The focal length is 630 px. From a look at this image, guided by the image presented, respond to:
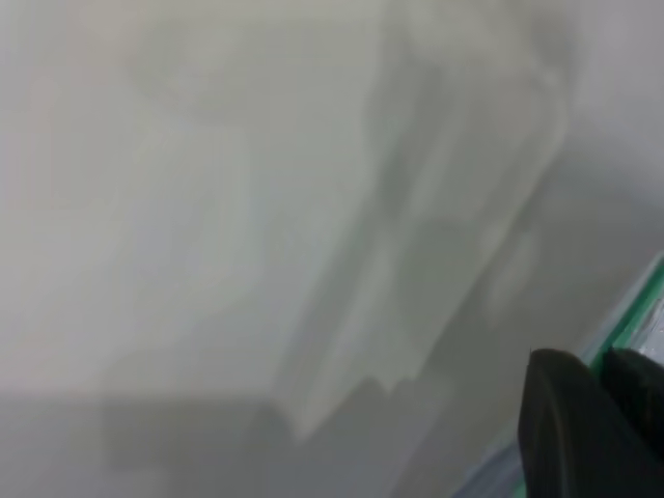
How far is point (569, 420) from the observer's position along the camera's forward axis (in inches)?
3.96

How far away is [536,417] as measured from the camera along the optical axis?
0.13 m

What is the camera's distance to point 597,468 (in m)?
0.09

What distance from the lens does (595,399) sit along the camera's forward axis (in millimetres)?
104

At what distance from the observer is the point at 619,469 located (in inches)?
3.31

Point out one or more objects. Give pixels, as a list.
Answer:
- green strip (635,316)

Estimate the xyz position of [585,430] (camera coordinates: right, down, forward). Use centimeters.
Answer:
(3.7, 2.6, 9.5)

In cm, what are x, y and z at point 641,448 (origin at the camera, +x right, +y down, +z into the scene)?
(4.2, 2.7, 9.0)

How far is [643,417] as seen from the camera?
101mm

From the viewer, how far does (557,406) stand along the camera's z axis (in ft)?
0.36

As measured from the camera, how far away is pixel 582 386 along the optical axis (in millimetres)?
109
